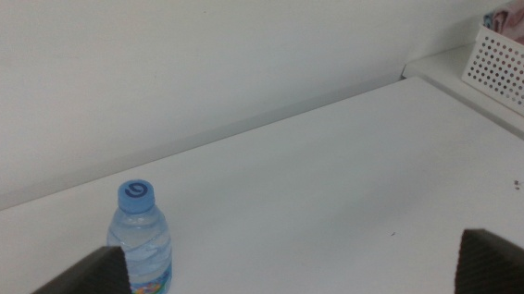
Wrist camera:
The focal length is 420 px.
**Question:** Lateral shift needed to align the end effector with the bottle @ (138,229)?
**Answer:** 5.3 inches left.

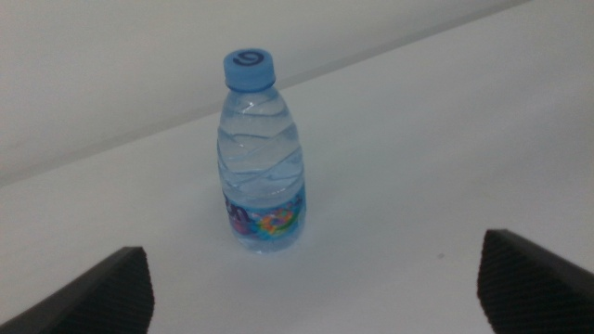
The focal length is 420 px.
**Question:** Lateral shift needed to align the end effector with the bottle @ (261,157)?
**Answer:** 1.1 inches left.

